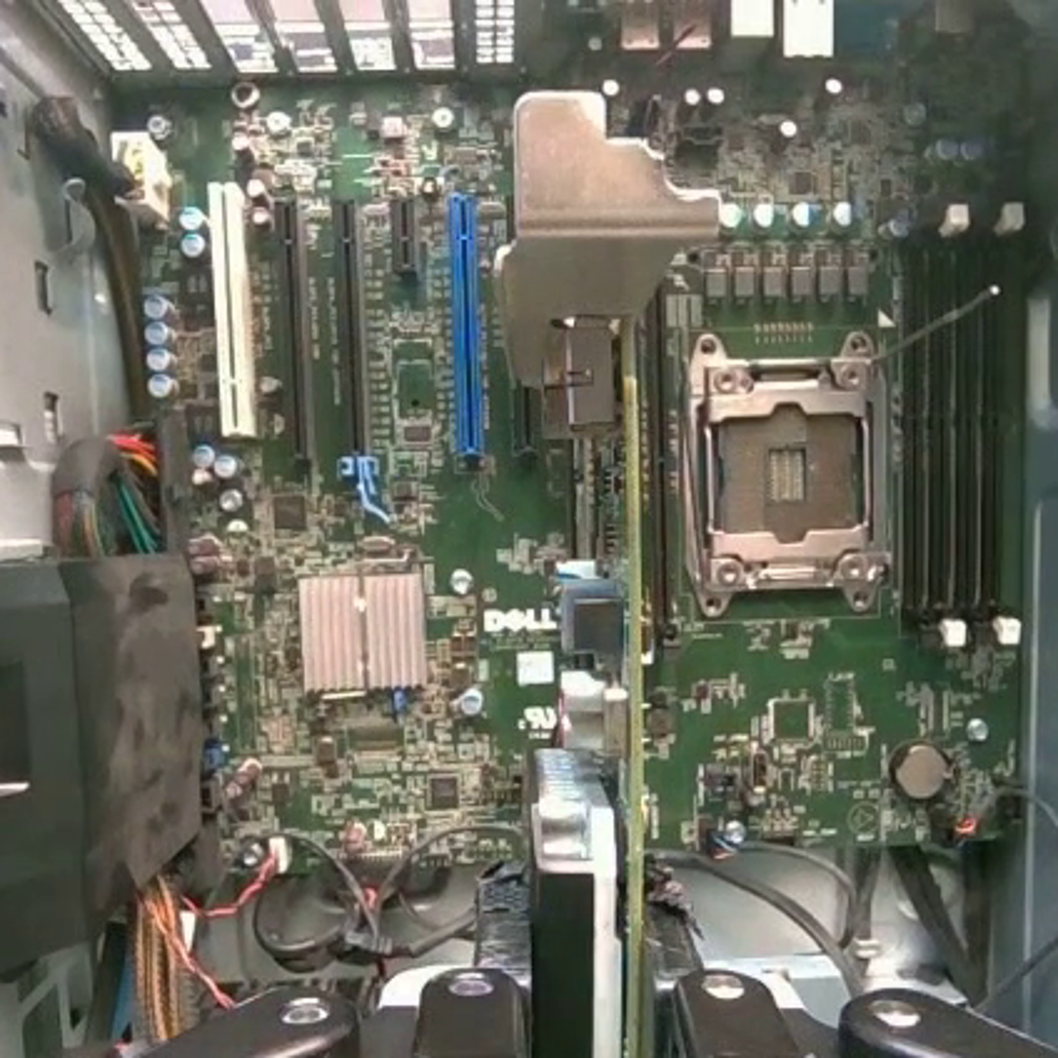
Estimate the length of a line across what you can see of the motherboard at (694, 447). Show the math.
Physical span ~ 30.3 cm
Opposite edges: (188, 479), (1017, 427)
Span in pixels = sqrt((1017 - 188)**2 + (479 - 427)**2) = 831 px
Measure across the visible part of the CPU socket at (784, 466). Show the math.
Physical span ~ 8.4 cm
Opposite edges: (783, 361), (787, 591)
Span in pixels = sqrt((787 - 783)**2 + (591 - 361)**2) = 230 px
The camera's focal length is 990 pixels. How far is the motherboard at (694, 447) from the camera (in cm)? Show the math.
Depth = focal length * physical span / span in pixels = 990 * 30.3 / 831 = 36.1 cm
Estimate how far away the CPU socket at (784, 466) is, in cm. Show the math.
Depth = focal length * physical span / span in pixels = 990 * 8.4 / 230 = 36.2 cm
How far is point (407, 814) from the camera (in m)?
0.370
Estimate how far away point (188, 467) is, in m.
0.348
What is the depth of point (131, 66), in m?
0.326
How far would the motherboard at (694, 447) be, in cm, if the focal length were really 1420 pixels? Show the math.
Depth = focal length * physical span / span in pixels = 1420 * 30.3 / 831 = 51.8 cm
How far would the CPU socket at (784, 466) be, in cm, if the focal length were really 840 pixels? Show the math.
Depth = focal length * physical span / span in pixels = 840 * 8.4 / 230 = 30.7 cm
